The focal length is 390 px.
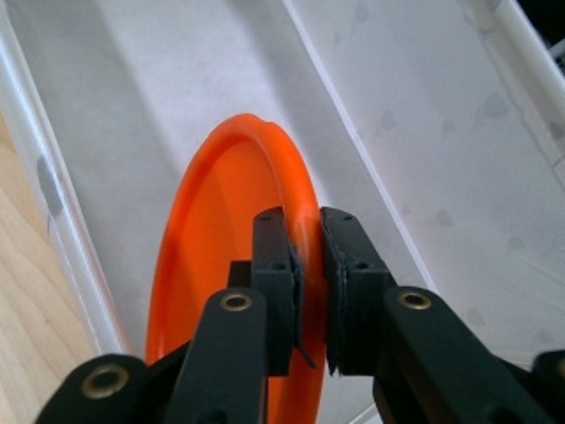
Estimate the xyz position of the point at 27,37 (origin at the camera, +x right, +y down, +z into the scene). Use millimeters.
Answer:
(-212, -145, 311)

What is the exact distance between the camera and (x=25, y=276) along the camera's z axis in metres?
0.266

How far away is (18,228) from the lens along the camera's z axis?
272mm

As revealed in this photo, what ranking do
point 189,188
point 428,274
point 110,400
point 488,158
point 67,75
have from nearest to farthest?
point 110,400, point 189,188, point 488,158, point 67,75, point 428,274

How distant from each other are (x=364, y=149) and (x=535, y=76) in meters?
0.170

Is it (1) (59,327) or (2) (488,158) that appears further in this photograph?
(2) (488,158)

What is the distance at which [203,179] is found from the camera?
0.713ft

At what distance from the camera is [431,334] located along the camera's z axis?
62 millimetres

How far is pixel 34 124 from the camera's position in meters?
0.113

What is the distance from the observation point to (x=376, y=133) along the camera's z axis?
37.2 centimetres

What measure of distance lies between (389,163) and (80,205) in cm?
27.5

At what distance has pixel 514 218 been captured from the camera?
0.288 m

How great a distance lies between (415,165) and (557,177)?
0.113 metres

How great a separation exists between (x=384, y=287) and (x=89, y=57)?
34.3cm

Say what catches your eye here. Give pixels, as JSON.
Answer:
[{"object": "orange plate", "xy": [225, 230]}]

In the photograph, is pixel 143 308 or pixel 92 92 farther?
pixel 92 92

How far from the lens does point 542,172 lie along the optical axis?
0.857ft

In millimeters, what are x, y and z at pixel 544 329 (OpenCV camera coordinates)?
(199, 89, 296)
